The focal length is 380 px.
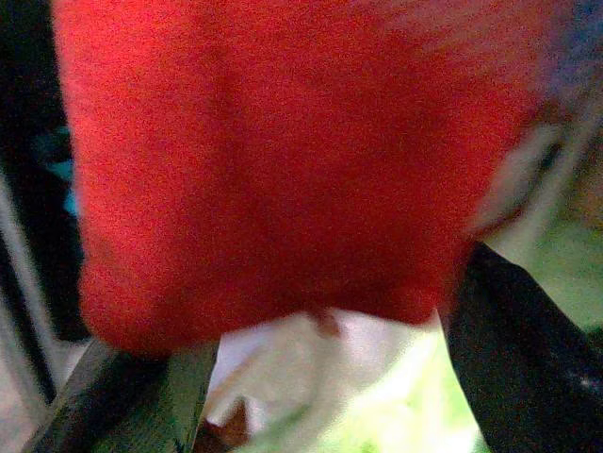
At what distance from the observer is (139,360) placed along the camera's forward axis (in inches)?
2.42

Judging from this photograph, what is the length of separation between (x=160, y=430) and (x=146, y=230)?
0.037m

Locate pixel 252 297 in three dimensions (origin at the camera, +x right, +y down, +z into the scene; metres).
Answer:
(-0.008, 0.012, 0.062)

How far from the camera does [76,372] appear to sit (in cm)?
6.0

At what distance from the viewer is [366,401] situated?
215 millimetres

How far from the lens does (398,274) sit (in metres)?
0.065

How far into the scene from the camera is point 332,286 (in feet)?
0.211

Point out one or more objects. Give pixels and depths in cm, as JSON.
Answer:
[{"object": "red garment", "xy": [274, 160], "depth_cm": 5.7}]

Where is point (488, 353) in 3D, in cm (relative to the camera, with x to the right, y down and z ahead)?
(3.5, 2.5, 7.2)

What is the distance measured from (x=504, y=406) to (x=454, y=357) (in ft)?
0.059

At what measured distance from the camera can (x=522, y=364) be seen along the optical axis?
0.207 ft

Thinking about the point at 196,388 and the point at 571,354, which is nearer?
the point at 571,354

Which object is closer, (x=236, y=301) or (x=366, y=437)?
(x=236, y=301)

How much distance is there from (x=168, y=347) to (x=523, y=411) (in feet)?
0.197

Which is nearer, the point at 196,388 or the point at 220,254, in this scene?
the point at 220,254

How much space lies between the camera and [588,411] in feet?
0.170

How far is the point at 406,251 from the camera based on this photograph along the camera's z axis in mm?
63

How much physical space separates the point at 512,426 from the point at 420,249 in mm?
35
